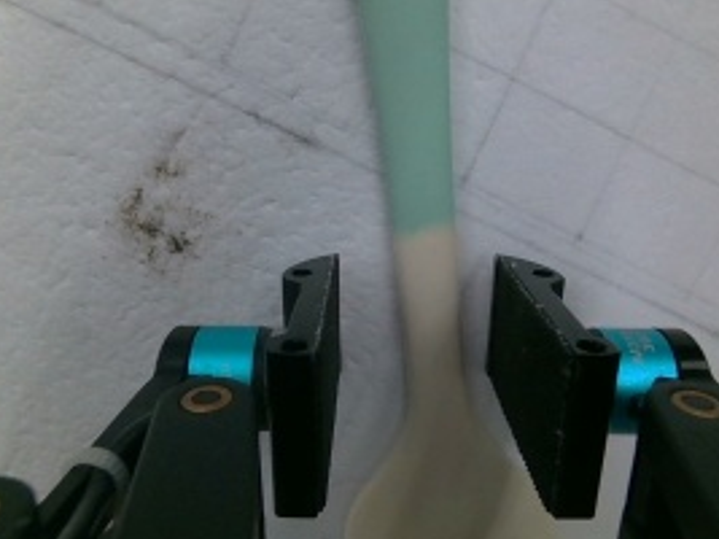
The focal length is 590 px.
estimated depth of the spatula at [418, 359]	4 in.
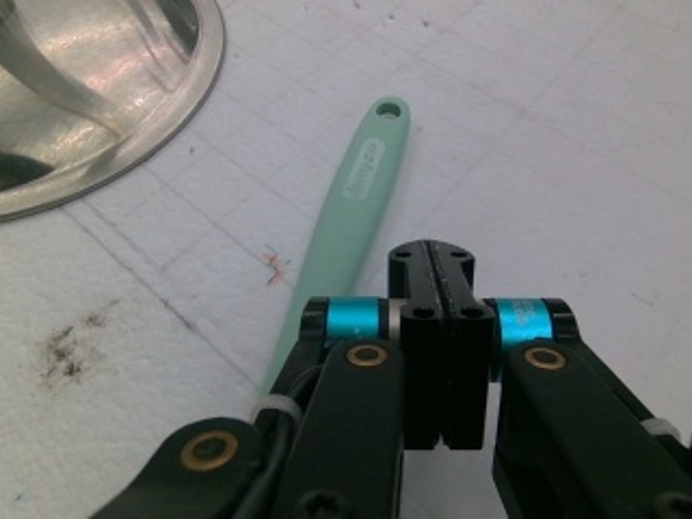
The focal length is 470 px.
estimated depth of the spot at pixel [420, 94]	7 in.
